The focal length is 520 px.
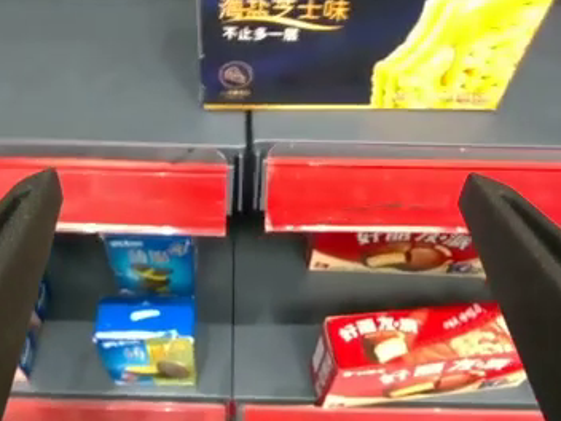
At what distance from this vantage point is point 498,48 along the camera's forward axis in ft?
0.76

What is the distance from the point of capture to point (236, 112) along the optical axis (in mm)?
250

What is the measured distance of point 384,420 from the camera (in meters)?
0.56

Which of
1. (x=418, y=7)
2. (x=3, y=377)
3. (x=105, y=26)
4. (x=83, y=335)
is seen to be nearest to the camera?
(x=3, y=377)

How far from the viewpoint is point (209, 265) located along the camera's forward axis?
24.99 inches

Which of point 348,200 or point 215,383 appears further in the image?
point 215,383

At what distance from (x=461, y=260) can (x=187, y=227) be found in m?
0.47

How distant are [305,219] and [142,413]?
0.38 meters

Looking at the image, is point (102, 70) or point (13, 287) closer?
point (13, 287)

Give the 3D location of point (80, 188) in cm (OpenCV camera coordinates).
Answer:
(-9.2, -1.0, 23.1)

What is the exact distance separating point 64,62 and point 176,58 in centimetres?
6.1

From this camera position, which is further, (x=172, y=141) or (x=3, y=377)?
(x=172, y=141)

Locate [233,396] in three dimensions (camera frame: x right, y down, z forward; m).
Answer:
(-0.050, 0.196, 0.545)

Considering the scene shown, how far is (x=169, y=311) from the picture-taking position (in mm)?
460

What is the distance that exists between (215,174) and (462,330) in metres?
0.35

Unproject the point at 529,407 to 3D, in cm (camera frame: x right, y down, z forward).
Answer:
(25.8, 20.5, 56.6)

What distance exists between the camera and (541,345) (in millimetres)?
99

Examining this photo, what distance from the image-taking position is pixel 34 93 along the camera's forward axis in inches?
9.85

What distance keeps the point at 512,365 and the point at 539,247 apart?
47.4 cm

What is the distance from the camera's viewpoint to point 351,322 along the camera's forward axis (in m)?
0.49

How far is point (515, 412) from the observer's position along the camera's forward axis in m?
0.57

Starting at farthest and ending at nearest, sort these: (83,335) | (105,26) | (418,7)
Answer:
1. (83,335)
2. (105,26)
3. (418,7)

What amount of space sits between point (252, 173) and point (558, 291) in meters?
0.16
